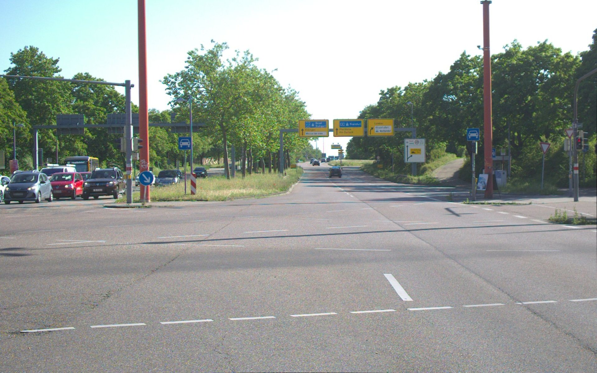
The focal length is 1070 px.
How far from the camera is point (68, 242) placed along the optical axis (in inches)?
855

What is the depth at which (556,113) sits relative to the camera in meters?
73.2

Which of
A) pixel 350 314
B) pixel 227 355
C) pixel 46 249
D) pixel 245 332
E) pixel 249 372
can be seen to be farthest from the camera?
pixel 46 249

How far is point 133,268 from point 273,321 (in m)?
5.78

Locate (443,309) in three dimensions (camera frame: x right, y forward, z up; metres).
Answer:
(1.65, 11.94, -1.41)

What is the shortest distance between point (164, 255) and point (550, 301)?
8240mm

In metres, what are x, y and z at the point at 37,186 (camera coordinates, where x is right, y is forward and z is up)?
(-12.30, 50.52, -0.18)

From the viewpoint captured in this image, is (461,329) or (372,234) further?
(372,234)

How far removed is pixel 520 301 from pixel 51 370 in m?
6.45

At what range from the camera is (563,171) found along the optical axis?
7552 centimetres

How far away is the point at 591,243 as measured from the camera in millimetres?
21697

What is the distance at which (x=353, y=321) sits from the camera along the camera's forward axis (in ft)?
36.3

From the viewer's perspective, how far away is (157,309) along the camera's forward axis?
1191 centimetres

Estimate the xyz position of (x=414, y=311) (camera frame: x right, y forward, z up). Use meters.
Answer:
(1.30, 11.73, -1.41)

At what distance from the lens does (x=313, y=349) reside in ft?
30.7

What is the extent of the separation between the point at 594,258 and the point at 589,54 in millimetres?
55795

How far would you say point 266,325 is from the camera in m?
10.7

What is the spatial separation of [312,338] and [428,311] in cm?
222

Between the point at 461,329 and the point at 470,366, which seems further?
the point at 461,329

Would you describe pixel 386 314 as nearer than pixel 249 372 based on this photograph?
No

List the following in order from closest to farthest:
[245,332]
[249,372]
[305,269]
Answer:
[249,372] → [245,332] → [305,269]

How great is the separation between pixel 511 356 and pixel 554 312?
9.36 ft

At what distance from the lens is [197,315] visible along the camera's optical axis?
11499 millimetres
